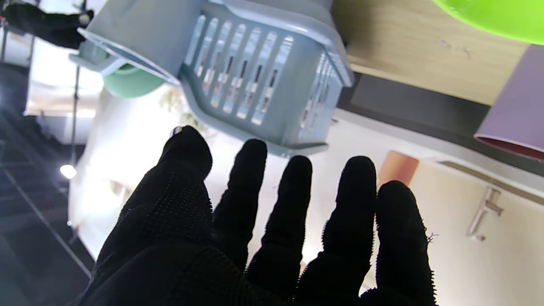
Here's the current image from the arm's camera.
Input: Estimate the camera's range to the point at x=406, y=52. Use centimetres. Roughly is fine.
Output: 35 cm
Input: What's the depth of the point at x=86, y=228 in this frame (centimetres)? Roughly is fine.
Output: 125 cm
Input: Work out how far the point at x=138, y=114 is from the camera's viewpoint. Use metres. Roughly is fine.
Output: 1.03 m
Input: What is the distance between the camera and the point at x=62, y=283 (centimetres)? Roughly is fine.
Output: 230 cm
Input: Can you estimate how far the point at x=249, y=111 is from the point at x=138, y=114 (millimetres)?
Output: 948 mm
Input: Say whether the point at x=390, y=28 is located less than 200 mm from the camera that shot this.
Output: no
